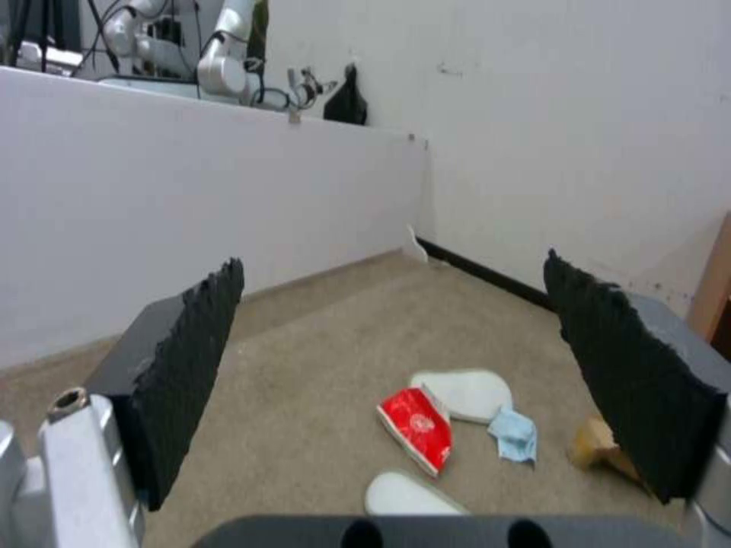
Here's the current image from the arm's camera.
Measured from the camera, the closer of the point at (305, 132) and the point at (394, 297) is the point at (305, 132).
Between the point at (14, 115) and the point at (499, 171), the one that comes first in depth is the point at (14, 115).
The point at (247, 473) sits 0.62 meters from the camera.
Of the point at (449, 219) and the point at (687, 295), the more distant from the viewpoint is the point at (449, 219).
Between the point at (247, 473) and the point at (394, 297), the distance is 0.79 meters.
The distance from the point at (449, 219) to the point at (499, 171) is 0.27 meters.
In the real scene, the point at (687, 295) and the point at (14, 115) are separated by 1.81 meters, point to point.
